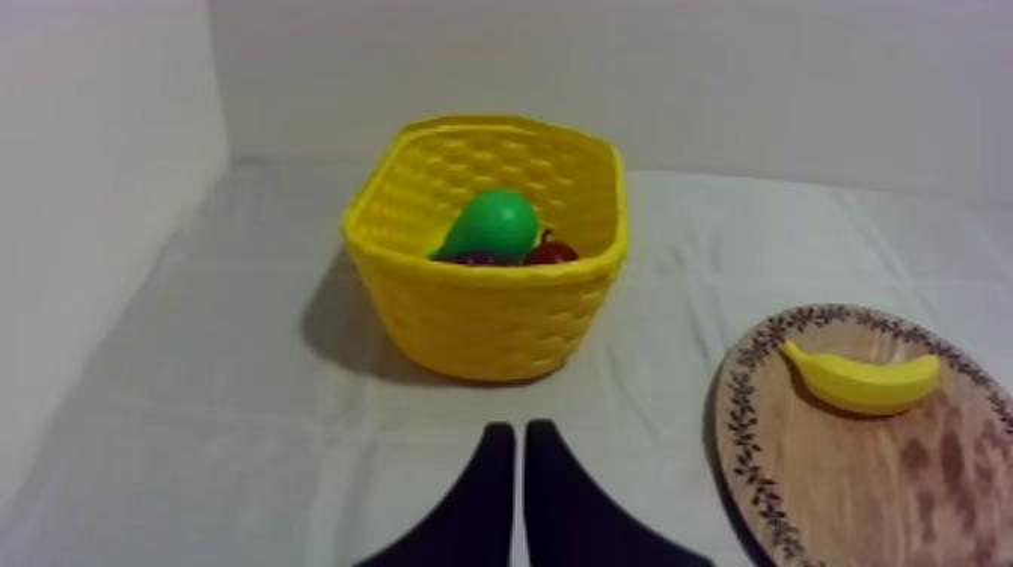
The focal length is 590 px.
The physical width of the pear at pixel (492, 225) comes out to 7 cm.
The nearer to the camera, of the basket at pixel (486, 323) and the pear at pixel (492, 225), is the basket.
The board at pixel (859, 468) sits 33 cm from the camera.
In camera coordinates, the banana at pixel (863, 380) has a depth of 37 cm.
